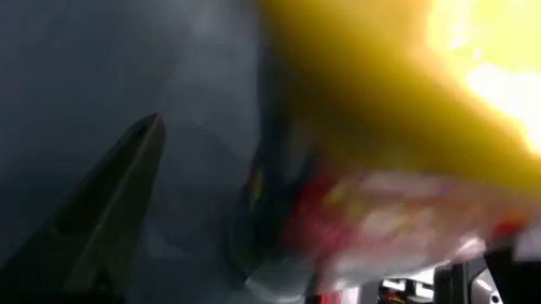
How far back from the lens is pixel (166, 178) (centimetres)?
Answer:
23.1 cm
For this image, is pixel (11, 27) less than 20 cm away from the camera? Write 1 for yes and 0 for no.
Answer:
0
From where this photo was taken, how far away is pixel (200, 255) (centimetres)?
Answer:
21.3 cm
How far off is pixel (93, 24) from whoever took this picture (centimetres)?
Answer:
28.6 cm
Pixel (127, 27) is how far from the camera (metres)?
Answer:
0.287 m
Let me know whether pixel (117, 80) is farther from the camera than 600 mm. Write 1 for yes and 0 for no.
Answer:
0
